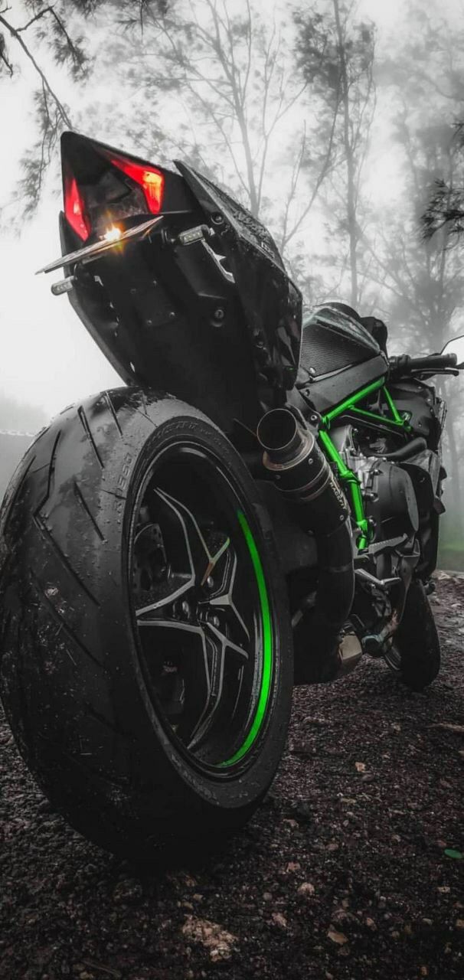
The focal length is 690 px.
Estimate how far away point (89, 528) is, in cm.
74.7
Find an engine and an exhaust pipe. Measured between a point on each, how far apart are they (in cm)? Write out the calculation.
Engine: at (383, 533), depth: about 142.5 cm
Exhaust pipe: at (328, 536), depth: about 112.4 cm
Gap across the image: about 15.7 cm
Depth gap = 142.5 - 112.4 = 30.1 cm
Total distance = sqrt(gap across the image^2 + depth gap^2) = sqrt(15.7^2 + 30.1^2) = 33.9 cm
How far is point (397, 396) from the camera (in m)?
1.772
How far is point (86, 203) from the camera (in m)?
0.926
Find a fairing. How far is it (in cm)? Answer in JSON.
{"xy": [181, 286], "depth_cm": 97.5}
